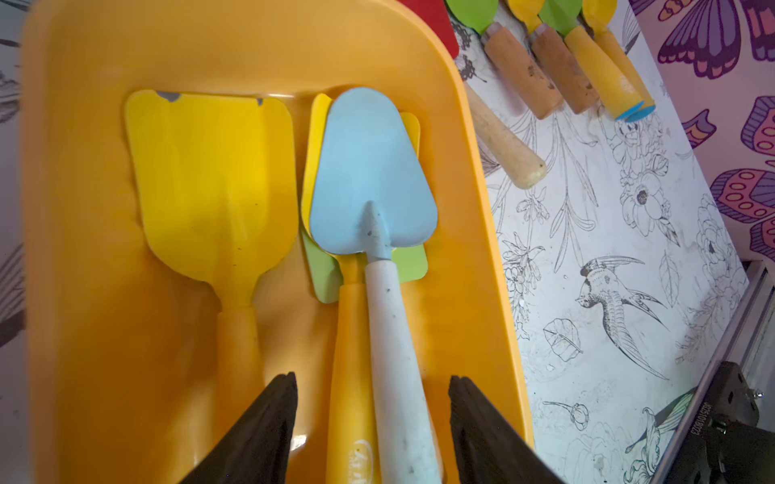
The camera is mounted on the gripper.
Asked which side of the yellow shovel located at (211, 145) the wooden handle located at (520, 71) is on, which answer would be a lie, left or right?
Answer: left
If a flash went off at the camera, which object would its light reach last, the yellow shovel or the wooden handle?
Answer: the wooden handle
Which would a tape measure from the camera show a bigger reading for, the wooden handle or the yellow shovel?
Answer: the wooden handle
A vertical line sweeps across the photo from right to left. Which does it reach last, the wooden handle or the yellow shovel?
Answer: the yellow shovel
